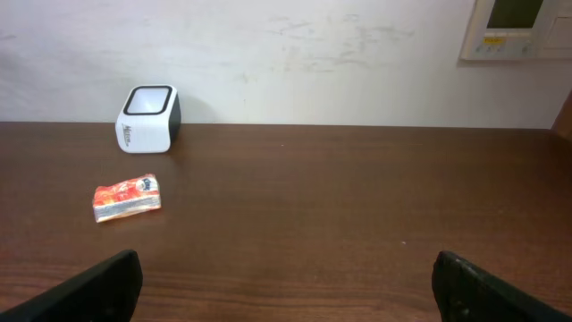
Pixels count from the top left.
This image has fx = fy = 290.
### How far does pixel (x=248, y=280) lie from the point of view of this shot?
Somewhere near 28.6 centimeters.

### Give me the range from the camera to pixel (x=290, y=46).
Its depth is about 55.4 centimeters.

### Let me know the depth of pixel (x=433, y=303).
I'd estimate 26.5 centimeters.

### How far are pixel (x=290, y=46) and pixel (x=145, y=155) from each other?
approx 33.2 centimeters

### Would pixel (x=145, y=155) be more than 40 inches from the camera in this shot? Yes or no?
no

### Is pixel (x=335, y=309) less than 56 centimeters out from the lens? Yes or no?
yes

